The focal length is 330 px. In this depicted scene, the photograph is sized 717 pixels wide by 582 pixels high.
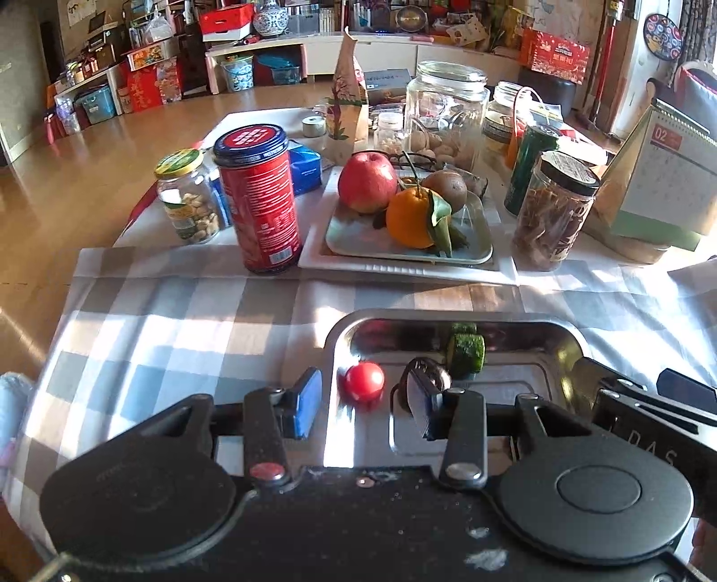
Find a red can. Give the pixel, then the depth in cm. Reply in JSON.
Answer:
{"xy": [262, 197], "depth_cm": 29.5}

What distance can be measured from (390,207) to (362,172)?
0.062 meters

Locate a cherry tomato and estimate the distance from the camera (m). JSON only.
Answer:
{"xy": [364, 381], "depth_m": 0.263}

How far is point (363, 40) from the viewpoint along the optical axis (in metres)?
1.677

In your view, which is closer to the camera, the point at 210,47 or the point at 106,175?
the point at 106,175

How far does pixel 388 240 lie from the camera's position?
14.80 inches

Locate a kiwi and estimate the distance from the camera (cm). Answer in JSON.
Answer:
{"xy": [446, 184], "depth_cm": 37.1}

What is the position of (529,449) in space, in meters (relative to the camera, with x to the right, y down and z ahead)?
(0.038, 0.037, 0.067)

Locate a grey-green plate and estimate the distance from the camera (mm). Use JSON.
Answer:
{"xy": [475, 255], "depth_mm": 353}

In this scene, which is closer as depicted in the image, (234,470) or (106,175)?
(234,470)

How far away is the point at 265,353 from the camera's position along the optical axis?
0.307 metres

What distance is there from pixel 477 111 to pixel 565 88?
1775 millimetres

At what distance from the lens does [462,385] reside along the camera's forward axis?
286mm

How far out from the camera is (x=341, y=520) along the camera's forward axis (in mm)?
48

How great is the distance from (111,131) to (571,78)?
325.4cm

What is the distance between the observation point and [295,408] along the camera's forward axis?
0.101 meters

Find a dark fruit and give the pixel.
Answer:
(432, 370)

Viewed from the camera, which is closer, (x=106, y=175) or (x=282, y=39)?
(x=106, y=175)

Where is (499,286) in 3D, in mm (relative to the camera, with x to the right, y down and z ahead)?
(153, -9, 365)

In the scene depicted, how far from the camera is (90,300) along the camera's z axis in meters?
0.342

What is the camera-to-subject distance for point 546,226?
13.75 inches

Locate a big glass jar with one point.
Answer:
[444, 114]

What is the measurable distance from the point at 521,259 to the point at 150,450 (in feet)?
1.388
